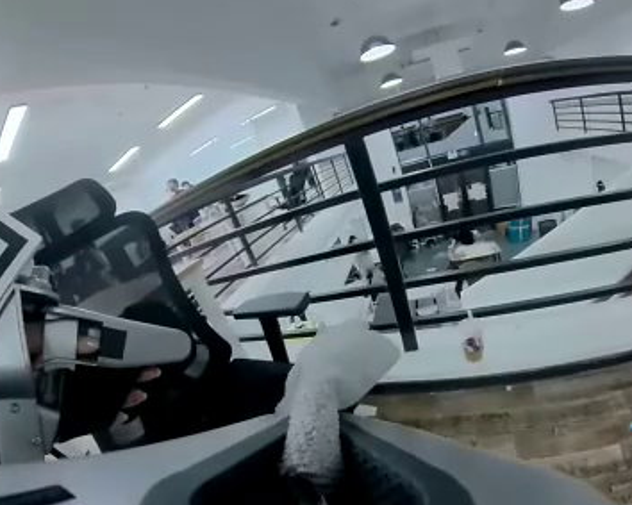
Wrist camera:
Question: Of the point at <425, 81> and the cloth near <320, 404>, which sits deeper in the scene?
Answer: The point at <425, 81>.

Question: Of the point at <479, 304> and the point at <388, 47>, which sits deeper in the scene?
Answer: The point at <388, 47>.

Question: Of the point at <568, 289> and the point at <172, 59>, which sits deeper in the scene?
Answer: The point at <172, 59>.

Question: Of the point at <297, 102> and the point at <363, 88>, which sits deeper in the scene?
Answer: The point at <363, 88>.

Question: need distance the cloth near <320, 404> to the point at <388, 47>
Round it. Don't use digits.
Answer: Four hundred twenty-five centimetres.

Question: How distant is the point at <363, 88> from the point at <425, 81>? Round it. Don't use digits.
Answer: One hundred twenty-eight centimetres.

